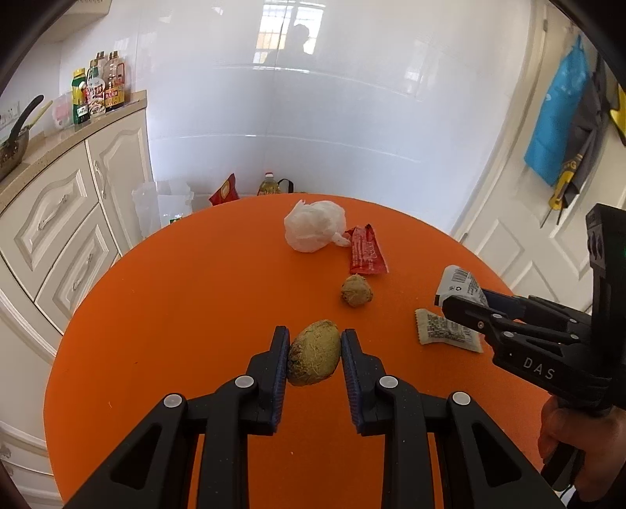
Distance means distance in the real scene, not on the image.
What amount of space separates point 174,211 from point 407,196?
0.95 meters

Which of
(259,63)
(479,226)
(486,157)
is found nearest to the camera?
(259,63)

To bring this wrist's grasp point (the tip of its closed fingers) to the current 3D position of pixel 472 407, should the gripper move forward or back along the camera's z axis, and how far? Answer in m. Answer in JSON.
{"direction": "back", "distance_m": 0.077}

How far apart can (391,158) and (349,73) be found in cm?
35.7

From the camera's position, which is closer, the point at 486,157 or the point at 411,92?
the point at 411,92

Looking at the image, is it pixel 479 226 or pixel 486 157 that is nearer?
pixel 486 157

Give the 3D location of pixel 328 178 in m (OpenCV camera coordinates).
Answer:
(0.060, -0.326, 0.858)

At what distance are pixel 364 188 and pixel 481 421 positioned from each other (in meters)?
0.94

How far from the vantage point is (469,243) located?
1114mm

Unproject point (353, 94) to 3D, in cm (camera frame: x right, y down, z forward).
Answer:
(12.7, -54.2, 62.5)

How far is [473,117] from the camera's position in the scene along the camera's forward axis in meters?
0.67

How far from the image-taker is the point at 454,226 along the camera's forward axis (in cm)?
110.8

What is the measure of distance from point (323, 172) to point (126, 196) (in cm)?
78.8

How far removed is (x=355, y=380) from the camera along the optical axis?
7.8 cm

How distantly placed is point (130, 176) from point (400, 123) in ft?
3.29

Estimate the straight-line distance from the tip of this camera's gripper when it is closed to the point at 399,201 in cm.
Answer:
96.7

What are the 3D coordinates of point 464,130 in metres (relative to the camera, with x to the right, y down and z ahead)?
(0.594, -0.536, 0.718)

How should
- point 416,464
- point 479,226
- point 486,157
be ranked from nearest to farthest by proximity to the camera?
point 416,464
point 486,157
point 479,226

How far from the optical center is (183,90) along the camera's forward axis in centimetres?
52.7

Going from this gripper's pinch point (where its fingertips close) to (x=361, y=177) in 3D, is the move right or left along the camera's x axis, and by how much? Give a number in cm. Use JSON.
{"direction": "right", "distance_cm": 18.5}

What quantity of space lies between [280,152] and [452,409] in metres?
0.83

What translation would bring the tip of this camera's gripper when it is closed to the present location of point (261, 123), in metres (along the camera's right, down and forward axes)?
(-0.162, -0.491, 0.537)

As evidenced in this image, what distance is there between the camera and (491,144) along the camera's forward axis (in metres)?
0.75

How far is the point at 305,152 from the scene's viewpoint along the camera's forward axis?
0.77 metres

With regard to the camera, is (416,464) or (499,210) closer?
(416,464)

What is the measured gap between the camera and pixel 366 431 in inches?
2.45

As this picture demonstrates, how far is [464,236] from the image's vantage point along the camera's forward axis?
1146 millimetres
